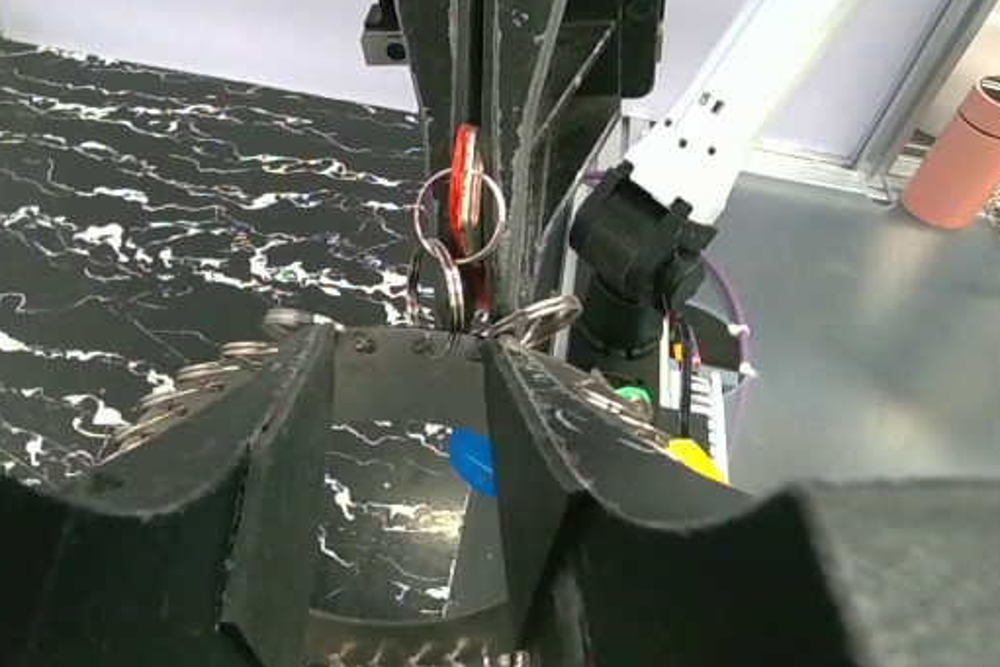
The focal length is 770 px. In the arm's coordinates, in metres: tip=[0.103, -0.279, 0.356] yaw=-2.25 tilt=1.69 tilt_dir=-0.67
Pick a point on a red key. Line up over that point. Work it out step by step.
Red key: pixel (464, 192)
Where the gripper would land: (409, 377)
Error right in the picture ≈ 0.008 m
Error up in the picture ≈ 0.015 m
Picture right, in the arm's axes = (cos(yaw), sin(yaw)) = (cos(-2.25), sin(-2.25)) = (-0.628, -0.778)
Picture up, in the arm's axes = (-sin(yaw), cos(yaw)) = (0.778, -0.628)
Move = error right × picture right + error up × picture up = 0.008 × (-0.628, -0.778) + 0.015 × (0.778, -0.628) = (0.007, -0.016) m
New position = tip + move = (0.103, -0.279) + (0.007, -0.016) = (0.110, -0.295) m
Length of the move = √(0.007² + (-0.016)²) = 0.017 m
Lined up to begin with (within 0.02 m)? 0.017 < 0.02, so yes
